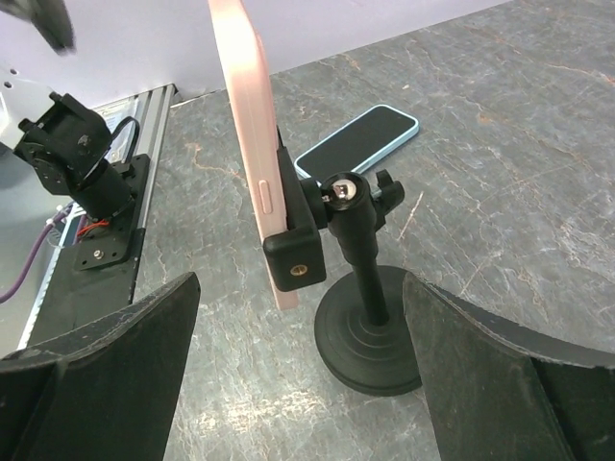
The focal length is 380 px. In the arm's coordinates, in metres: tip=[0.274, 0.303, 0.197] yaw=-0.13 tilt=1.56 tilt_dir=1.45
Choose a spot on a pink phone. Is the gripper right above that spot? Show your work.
Pink phone: at (240, 47)
Spot straight below the gripper: (351, 407)
Offset right in the picture ≈ -0.002 m
Offset up in the picture ≈ 0.037 m
Picture right, in the arm's axes = (cos(yaw), sin(yaw)) = (cos(-0.13), sin(-0.13)) = (0.992, -0.130)
Picture up, in the arm's axes = (-sin(yaw), cos(yaw)) = (0.130, 0.992)
Move = offset right × picture right + offset up × picture up = -0.002 × (0.992, -0.130) + 0.037 × (0.130, 0.992) = (0.003, 0.037) m
Target = tip + move = (0.274, 0.303) + (0.003, 0.037) = (0.277, 0.340) m
Length of the move = √(0.003² + 0.037²) = 0.037 m
Lined up (within 0.02 m)? 0.037 ≥ 0.02, so no
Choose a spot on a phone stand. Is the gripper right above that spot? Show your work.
Phone stand: at (363, 343)
Spot straight below the gripper: (351, 407)
Offset right in the picture ≈ 0.015 m
Offset up in the picture ≈ 0.043 m
Picture right, in the arm's axes = (cos(yaw), sin(yaw)) = (cos(-0.13), sin(-0.13)) = (0.992, -0.130)
Picture up, in the arm's axes = (-sin(yaw), cos(yaw)) = (0.130, 0.992)
Move = offset right × picture right + offset up × picture up = 0.015 × (0.992, -0.130) + 0.043 × (0.130, 0.992) = (0.020, 0.041) m
Target = tip + move = (0.274, 0.303) + (0.020, 0.041) = (0.294, 0.344) m
Length of the move = √(0.020² + 0.041²) = 0.046 m
Lined up (within 0.02 m)? 0.046 ≥ 0.02, so no
